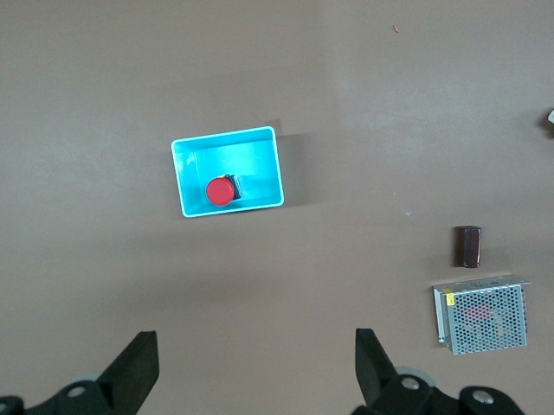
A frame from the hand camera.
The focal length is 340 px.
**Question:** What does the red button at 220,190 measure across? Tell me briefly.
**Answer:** Around 37 mm across.

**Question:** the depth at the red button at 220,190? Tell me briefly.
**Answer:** About 452 mm.

